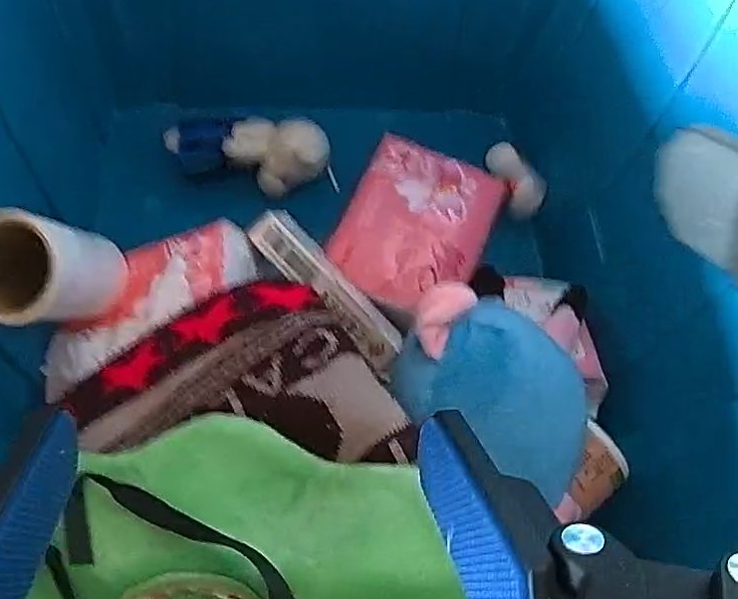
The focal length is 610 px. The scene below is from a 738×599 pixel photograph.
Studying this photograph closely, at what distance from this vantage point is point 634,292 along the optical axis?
0.324 m

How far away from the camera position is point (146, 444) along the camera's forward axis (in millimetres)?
216

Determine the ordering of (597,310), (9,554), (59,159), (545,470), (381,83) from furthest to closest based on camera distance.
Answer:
(381,83), (597,310), (59,159), (545,470), (9,554)

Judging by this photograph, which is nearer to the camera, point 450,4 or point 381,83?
point 450,4

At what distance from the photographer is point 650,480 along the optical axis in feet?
0.973

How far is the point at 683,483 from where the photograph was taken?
0.889 ft

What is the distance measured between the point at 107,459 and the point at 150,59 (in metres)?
0.286

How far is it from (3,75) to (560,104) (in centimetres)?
34.5

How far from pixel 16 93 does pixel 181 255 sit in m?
0.119

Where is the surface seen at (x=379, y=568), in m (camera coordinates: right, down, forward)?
(0.006, 0.080, 0.171)

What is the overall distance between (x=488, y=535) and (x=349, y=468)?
12.5 centimetres

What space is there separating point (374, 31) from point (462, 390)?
0.872 ft

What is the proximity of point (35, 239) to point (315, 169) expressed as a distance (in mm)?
204

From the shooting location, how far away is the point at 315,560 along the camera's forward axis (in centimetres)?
17.7

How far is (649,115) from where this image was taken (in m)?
0.304

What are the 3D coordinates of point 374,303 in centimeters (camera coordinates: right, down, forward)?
(0.3, 0.2, 33.0)

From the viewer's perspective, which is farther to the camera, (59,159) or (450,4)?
(450,4)

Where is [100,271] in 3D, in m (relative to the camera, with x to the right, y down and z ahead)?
(-0.123, -0.012, 0.262)

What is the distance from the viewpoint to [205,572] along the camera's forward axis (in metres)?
0.187

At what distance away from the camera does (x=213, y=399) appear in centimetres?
24.3

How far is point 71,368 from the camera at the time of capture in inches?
11.02

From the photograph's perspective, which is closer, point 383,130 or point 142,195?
point 142,195

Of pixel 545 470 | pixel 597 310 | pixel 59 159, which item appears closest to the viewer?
pixel 545 470
